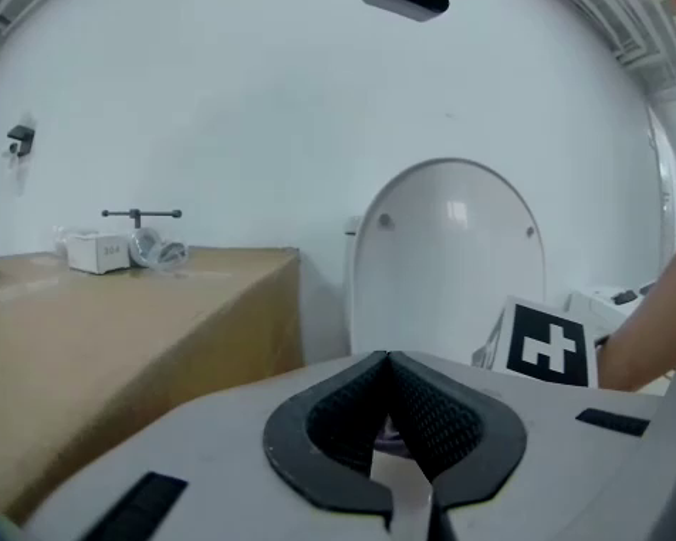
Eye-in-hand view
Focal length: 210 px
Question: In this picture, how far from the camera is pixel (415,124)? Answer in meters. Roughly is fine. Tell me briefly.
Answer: Relative to the camera, pixel (415,124) sits at a depth of 0.43 m.

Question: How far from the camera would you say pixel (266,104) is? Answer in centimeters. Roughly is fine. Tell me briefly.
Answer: Measured from the camera, pixel (266,104) is 42 cm away.

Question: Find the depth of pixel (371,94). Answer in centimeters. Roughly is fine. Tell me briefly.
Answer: The distance from the camera to pixel (371,94) is 42 cm.

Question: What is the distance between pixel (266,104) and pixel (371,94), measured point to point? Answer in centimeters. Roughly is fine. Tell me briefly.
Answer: The segment joining pixel (266,104) and pixel (371,94) has a length of 26 cm.

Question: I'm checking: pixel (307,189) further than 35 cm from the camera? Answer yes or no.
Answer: yes

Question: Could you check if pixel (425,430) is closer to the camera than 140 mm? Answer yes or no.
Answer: yes

